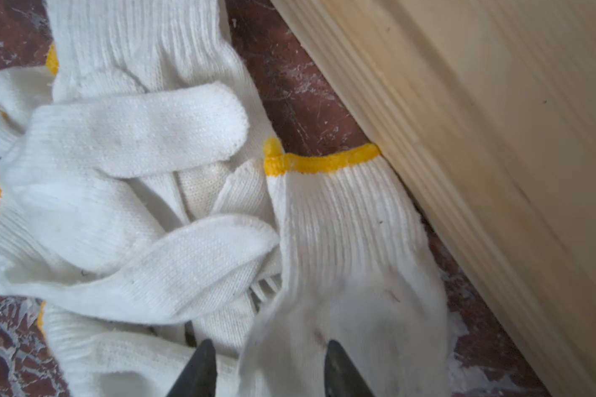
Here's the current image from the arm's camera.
[request] Measure the sideways offset of the glove located at (361, 294) from the jaws. Round it.
[reply] right 4 cm
[request] 5 cm forward along the gripper axis — would that still leave it short of the glove located at (361, 294)?
[reply] no
